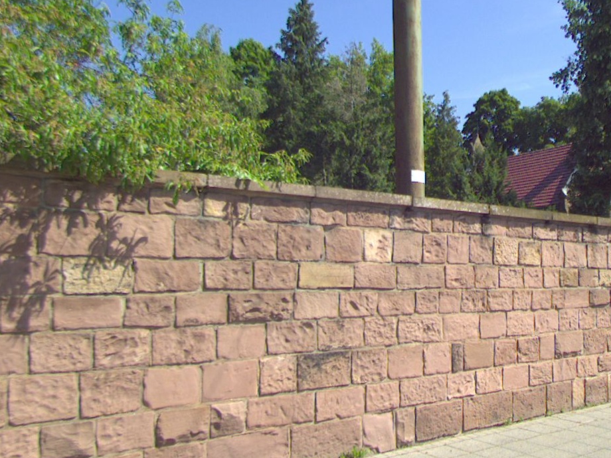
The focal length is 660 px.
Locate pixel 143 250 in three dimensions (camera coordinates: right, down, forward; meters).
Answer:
(-0.95, 0.13, 4.16)

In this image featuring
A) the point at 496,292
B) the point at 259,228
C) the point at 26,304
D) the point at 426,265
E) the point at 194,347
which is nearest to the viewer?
the point at 26,304

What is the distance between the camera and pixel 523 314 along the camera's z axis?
5930 mm

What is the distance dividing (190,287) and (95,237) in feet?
2.05

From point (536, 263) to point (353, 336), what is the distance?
2.25m

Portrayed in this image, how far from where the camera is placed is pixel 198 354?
4.29m

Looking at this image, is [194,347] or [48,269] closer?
[48,269]

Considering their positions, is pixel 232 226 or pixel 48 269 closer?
pixel 48 269

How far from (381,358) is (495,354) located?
1314 millimetres

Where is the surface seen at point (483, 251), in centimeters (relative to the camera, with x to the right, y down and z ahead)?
(158, 19, 570)

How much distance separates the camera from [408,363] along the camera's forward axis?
5.17 metres

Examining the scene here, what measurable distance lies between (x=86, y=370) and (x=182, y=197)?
1.14 m

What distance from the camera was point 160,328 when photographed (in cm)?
418

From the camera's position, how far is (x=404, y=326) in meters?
5.18

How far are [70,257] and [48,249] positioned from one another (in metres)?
0.12

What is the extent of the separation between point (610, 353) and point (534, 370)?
1313 millimetres

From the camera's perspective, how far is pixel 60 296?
3.92 meters

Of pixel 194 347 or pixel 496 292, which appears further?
pixel 496 292

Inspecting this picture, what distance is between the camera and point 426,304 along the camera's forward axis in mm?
5300

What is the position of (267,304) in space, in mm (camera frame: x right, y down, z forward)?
(-243, 495, 4539)

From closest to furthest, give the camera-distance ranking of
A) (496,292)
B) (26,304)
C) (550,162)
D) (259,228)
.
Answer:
(26,304), (259,228), (496,292), (550,162)

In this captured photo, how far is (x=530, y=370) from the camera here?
19.4 feet

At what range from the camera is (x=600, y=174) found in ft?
55.4
